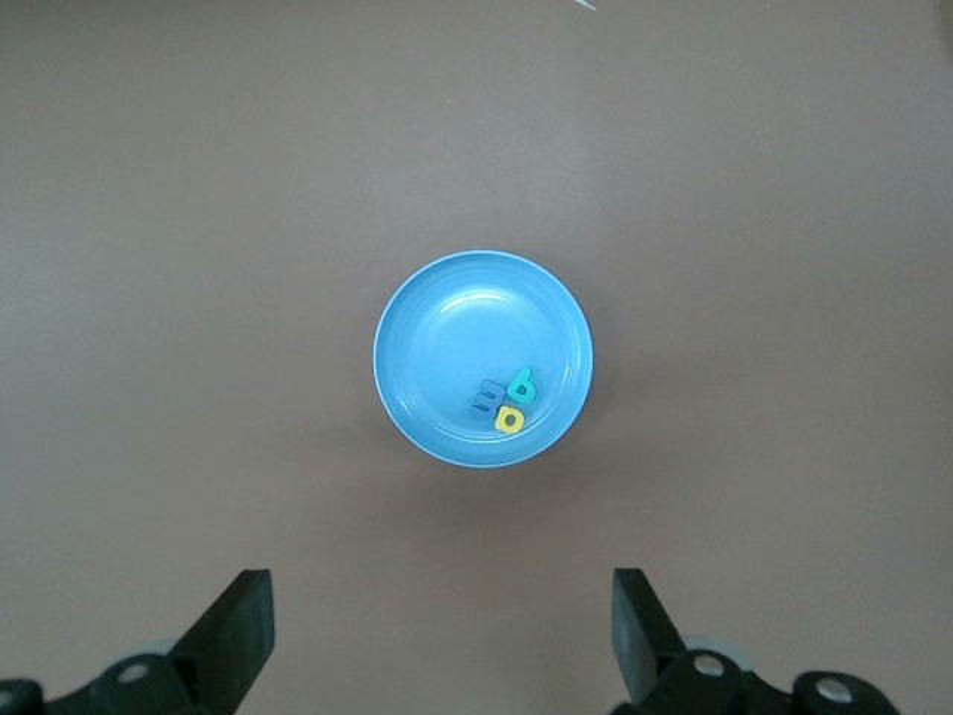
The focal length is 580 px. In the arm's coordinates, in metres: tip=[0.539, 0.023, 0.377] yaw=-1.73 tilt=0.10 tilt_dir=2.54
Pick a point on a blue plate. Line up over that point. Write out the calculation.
Blue plate: pixel (445, 319)
Going straight down, the gripper lands at: (487, 357)
Gap right in the image: about -0.037 m
Gap up in the image: about 0.036 m
Image right, in the arm's axes = (cos(yaw), sin(yaw)) = (cos(-1.73), sin(-1.73)) = (-0.159, -0.987)
Image up, in the arm's axes = (-sin(yaw), cos(yaw)) = (0.987, -0.159)
Move = gap right * image right + gap up * image up = -0.037 * (-0.159, -0.987) + 0.036 * (0.987, -0.159) = (0.041, 0.031) m
Goal = tip + move = (0.539, 0.023) + (0.041, 0.031) = (0.580, 0.054) m
Length of the move = sqrt(0.041^2 + 0.031^2) = 0.051 m
Lined up already (within 0.02 m)? 0.051 >= 0.02, so no
